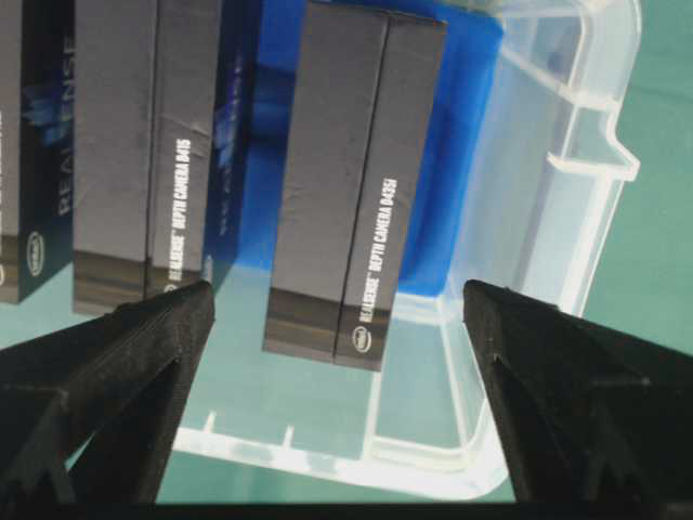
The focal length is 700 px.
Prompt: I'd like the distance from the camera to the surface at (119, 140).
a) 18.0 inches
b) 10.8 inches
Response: b)

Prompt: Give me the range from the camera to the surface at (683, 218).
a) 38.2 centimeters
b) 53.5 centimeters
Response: a)

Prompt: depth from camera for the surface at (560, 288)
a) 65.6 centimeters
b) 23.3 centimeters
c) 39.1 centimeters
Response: b)

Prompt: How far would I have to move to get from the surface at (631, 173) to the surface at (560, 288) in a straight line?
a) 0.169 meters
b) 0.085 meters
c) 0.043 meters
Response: c)

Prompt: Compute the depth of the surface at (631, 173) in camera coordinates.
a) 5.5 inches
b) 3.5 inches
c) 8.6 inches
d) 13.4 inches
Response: c)

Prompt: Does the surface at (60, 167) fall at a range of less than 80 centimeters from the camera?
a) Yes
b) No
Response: a)

